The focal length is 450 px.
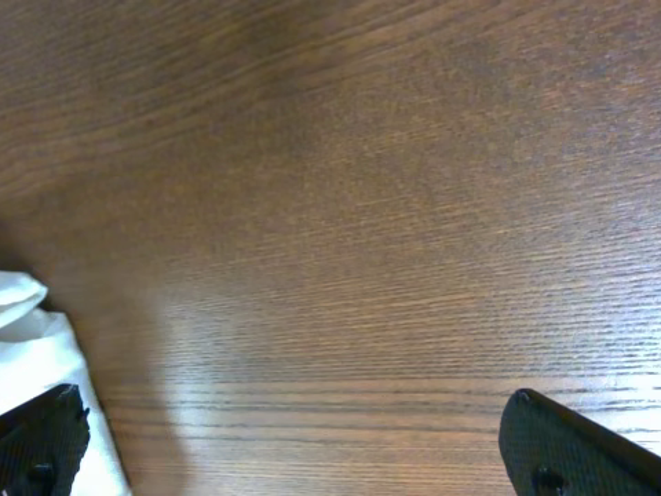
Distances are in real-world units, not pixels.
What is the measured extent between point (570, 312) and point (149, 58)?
0.214m

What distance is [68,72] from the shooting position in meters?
0.215

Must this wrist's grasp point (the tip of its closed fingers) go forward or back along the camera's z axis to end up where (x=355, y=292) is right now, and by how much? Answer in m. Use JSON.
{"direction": "forward", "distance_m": 0.112}

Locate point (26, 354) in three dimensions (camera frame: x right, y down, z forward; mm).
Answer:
(-172, 60, 238)

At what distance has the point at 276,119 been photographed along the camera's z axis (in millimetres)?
195

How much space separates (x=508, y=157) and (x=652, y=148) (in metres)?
0.046

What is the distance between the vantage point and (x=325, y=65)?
183 millimetres

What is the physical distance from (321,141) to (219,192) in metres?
0.056

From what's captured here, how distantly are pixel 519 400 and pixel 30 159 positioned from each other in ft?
0.862

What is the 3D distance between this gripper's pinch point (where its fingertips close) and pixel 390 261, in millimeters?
114

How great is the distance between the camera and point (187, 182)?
0.702 ft

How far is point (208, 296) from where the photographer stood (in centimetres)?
22.9

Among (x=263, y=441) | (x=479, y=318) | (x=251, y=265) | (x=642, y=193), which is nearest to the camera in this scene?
(x=642, y=193)

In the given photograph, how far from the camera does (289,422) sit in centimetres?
23.6

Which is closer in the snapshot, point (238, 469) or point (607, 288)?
point (607, 288)

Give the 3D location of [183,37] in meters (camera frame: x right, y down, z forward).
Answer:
(-0.066, -0.095, 0.195)

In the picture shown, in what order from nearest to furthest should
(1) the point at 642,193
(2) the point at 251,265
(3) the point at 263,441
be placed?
(1) the point at 642,193
(2) the point at 251,265
(3) the point at 263,441

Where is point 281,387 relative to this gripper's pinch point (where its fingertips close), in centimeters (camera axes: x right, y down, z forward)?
(-1.8, 3.8, 13.7)

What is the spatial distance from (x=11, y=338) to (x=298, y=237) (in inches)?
7.22

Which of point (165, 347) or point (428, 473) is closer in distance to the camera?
point (428, 473)

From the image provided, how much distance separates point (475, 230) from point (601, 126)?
56mm

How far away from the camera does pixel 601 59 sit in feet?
0.527

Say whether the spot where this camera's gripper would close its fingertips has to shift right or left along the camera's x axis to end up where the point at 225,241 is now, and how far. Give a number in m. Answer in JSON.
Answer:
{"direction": "left", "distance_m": 0.044}

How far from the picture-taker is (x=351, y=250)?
202mm

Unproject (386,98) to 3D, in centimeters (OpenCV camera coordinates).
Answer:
(2.2, -6.0, 18.1)

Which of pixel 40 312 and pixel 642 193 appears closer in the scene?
pixel 642 193

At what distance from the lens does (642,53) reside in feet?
0.517
